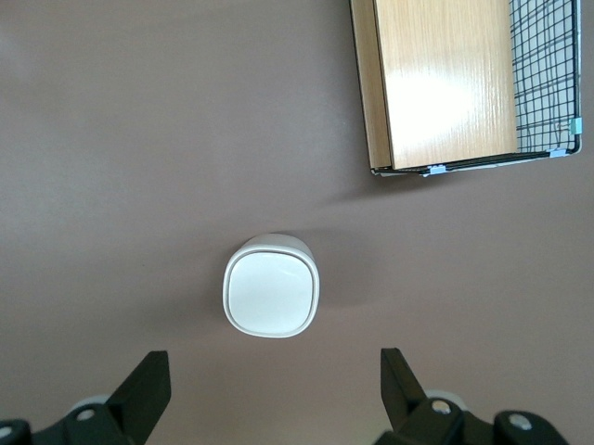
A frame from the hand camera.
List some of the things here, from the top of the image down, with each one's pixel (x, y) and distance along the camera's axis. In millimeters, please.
black wire basket: [545, 34], 465 mm
light wooden box: [441, 92], 510 mm
white plastic container: [271, 289], 501 mm

